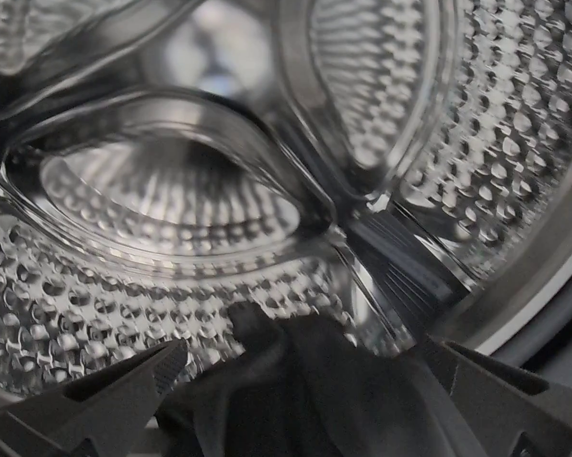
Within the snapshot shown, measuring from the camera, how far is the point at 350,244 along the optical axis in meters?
0.30

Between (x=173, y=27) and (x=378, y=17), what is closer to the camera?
(x=173, y=27)

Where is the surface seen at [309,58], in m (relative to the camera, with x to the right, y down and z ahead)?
(0.018, -0.139, 0.177)

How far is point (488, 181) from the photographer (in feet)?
0.61

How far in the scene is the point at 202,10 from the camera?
12.9 cm

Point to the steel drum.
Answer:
(224, 89)

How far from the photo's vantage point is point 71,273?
0.646ft

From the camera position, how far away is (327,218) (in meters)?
0.31

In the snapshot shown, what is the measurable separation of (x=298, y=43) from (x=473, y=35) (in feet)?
0.58

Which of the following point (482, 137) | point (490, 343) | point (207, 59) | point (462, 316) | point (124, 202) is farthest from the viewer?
point (124, 202)

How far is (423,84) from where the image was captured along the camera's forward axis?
0.795 ft

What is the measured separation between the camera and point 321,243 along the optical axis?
324mm

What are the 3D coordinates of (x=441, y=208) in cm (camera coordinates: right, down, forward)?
(16.6, -2.0, 23.8)

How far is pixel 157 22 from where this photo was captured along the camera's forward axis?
127 mm

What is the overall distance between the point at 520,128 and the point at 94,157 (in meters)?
0.38

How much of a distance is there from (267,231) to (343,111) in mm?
166

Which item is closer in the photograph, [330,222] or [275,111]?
[275,111]

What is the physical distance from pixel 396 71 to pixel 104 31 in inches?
11.68
